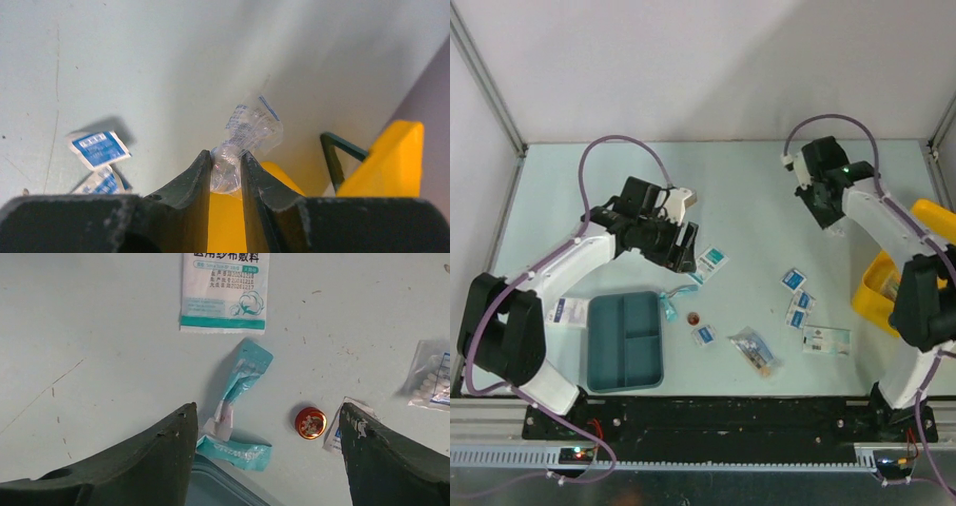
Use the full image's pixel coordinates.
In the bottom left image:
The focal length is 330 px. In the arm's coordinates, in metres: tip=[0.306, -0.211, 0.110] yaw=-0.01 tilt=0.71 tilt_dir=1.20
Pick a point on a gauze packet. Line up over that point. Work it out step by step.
Gauze packet: at (227, 256)
Where the gripper would land: (229, 366)
Offset right in the image ≈ 0.001 m
Offset up in the image ≈ 0.077 m
Image right, in the arm's axes = (cos(yaw), sin(yaw)) = (cos(-0.01), sin(-0.01)) = (1.000, -0.010)
Image up, in the arm's axes = (-sin(yaw), cos(yaw)) = (0.010, 1.000)
Move = offset right × image right + offset up × image up = 0.001 × (1.000, -0.010) + 0.077 × (0.010, 1.000) = (0.002, 0.077) m
Target = tip + move = (0.306, -0.211) + (0.002, 0.077) = (0.308, -0.134) m
Length of the move = √(0.002² + 0.077²) = 0.077 m
Lined up before moving (within 0.02 m)? 0.077 ≥ 0.02, so no
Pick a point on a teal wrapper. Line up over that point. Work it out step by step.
Teal wrapper: at (240, 377)
Where the gripper would land: (229, 366)
Offset right in the image ≈ 0.007 m
Offset up in the image ≈ -0.007 m
Image right, in the arm's axes = (cos(yaw), sin(yaw)) = (cos(-0.01), sin(-0.01)) = (1.000, -0.010)
Image up, in the arm's axes = (-sin(yaw), cos(yaw)) = (0.010, 1.000)
Move = offset right × image right + offset up × image up = 0.007 × (1.000, -0.010) + (-0.007) × (0.010, 1.000) = (0.007, -0.007) m
Target = tip + move = (0.306, -0.211) + (0.007, -0.007) = (0.313, -0.218) m
Length of the move = √(0.007² + (-0.007)²) = 0.010 m
Lined up before moving (within 0.02 m)? 0.010 < 0.02, so yes
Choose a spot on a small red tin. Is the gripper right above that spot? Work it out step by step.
Small red tin: at (311, 423)
Where the gripper would land: (229, 366)
Offset right in the image ≈ 0.065 m
Offset up in the image ≈ -0.050 m
Image right, in the arm's axes = (cos(yaw), sin(yaw)) = (cos(-0.01), sin(-0.01)) = (1.000, -0.010)
Image up, in the arm's axes = (-sin(yaw), cos(yaw)) = (0.010, 1.000)
Move = offset right × image right + offset up × image up = 0.065 × (1.000, -0.010) + (-0.050) × (0.010, 1.000) = (0.065, -0.051) m
Target = tip + move = (0.306, -0.211) + (0.065, -0.051) = (0.371, -0.262) m
Length of the move = √(0.065² + (-0.051)²) = 0.083 m
Lined up (within 0.02 m)? 0.083 ≥ 0.02, so no
